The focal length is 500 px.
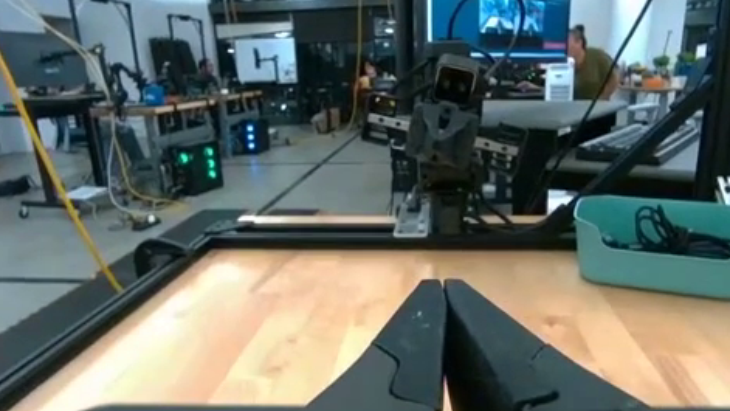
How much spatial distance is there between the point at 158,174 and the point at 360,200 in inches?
78.75

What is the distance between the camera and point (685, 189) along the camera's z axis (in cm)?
83.6

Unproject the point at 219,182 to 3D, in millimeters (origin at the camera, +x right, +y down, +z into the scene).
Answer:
(-1430, -224, 5053)

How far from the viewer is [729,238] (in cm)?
59.2

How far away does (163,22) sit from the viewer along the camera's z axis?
5681mm

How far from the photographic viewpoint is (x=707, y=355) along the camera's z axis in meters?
0.43

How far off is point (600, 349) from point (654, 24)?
18.154 ft

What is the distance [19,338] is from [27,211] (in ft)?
8.10

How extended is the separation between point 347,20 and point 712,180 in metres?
5.55

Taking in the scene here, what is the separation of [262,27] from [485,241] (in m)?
5.73

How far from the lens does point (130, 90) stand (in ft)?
17.06

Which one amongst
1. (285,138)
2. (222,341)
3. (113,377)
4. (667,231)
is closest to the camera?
(113,377)

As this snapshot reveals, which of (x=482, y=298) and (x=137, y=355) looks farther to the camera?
(x=137, y=355)

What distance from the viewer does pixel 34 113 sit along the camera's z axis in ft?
12.93

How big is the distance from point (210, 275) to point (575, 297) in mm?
460

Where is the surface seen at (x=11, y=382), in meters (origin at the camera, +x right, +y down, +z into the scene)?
(-0.288, 0.145, 0.417)

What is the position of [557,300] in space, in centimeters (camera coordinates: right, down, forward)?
(21.7, 10.7, 55.2)

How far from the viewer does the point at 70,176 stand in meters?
4.80

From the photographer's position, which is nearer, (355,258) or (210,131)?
(355,258)

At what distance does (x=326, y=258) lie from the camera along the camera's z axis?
0.72m

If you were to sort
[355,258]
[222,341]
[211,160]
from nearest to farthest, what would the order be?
[222,341]
[355,258]
[211,160]

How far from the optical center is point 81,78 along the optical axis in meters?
4.26

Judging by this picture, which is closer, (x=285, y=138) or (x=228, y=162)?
(x=228, y=162)
